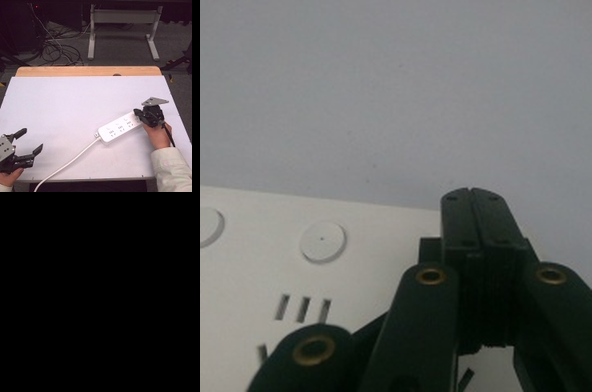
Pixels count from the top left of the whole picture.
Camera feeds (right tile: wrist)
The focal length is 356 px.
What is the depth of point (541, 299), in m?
0.06
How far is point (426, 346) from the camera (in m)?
0.05
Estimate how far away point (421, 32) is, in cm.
23.5
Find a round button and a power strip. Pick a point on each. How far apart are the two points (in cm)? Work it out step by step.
Round button: at (323, 244), depth ≈ 11.4 cm
Power strip: at (235, 278), depth ≈ 10.8 cm
Gap in the image plane ≈ 2.7 cm
Depth gap = 11.4 - 10.8 = 0.6 cm
Distance = sqrt(gap in the image plane^2 + depth gap^2) = sqrt(2.7^2 + 0.6^2) = 2.8 cm
